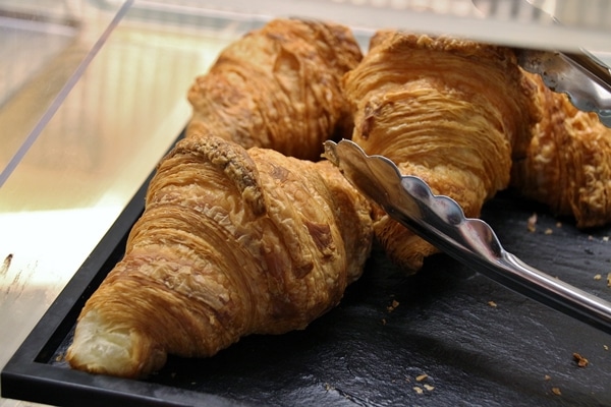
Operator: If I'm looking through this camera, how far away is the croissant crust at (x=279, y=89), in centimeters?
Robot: 71.4 cm
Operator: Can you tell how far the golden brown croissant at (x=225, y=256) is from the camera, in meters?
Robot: 0.582 m
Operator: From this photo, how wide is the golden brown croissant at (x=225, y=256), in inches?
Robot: 3.3 in
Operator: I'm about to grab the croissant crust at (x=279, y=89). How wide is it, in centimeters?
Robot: 9.3 cm
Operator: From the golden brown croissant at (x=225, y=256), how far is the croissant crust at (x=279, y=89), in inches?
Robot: 6.1 in
